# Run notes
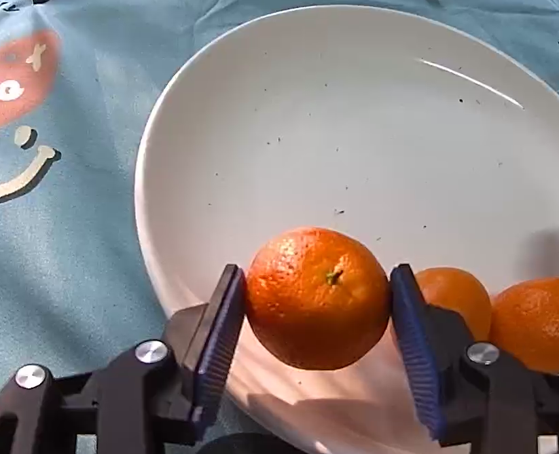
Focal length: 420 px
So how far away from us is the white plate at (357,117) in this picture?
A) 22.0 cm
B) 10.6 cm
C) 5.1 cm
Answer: A
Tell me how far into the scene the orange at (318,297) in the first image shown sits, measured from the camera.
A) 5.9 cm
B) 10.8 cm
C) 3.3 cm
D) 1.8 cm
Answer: B
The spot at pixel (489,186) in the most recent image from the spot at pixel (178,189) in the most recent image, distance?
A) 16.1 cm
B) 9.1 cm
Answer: A
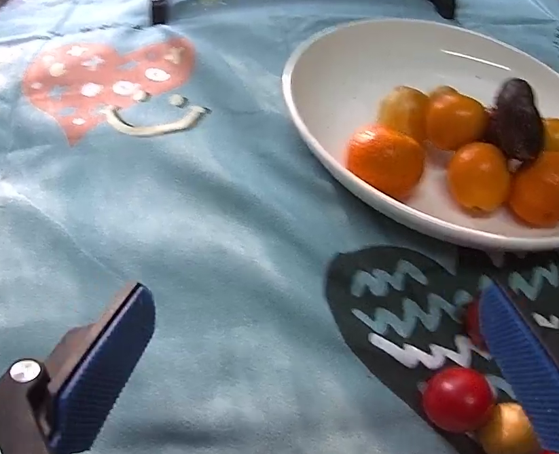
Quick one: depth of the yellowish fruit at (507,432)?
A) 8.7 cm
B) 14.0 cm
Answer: B
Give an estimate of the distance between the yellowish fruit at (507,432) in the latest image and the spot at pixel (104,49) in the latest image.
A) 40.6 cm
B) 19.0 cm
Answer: A
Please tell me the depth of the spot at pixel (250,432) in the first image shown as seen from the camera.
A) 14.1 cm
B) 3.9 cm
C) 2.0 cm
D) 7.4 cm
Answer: A
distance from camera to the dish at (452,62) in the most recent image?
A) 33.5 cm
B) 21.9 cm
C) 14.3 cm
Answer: A
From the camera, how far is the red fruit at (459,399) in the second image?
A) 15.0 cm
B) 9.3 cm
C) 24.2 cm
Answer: A
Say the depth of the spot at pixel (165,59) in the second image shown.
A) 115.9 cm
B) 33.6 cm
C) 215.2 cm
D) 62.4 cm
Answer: B
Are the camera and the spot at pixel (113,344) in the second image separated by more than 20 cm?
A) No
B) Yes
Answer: A
